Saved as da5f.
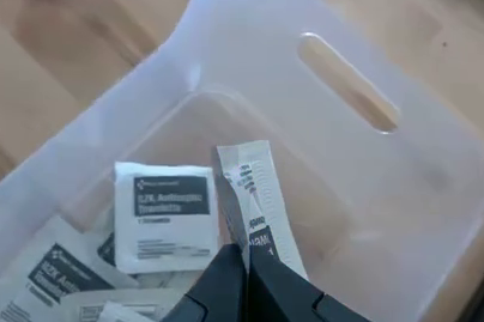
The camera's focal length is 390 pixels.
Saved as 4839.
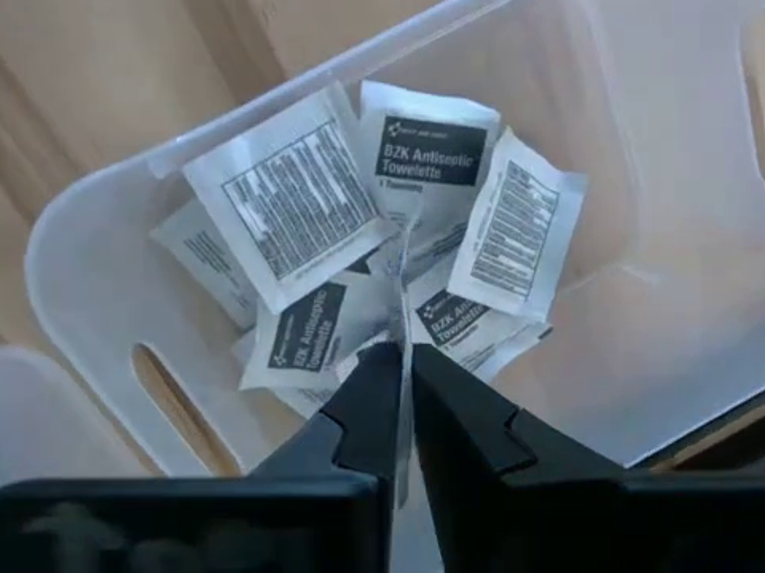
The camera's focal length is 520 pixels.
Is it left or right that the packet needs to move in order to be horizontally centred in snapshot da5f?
Right
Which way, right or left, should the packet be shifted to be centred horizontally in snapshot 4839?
Left
